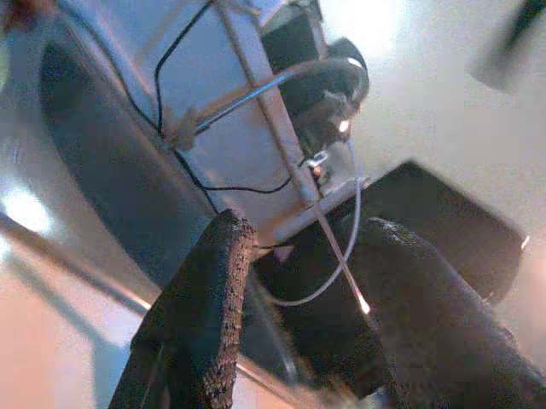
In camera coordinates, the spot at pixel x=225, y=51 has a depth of 57 centimeters.
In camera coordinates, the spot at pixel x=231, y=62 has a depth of 58 centimeters.
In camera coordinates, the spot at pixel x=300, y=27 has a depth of 68 centimeters.
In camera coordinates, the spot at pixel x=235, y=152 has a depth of 69 centimeters.
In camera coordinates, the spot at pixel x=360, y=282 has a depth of 9 centimeters.
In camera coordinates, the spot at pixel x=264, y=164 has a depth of 73 centimeters.
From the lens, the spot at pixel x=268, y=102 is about 64 centimeters away.
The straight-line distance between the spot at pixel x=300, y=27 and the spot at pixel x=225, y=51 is 20 centimeters.
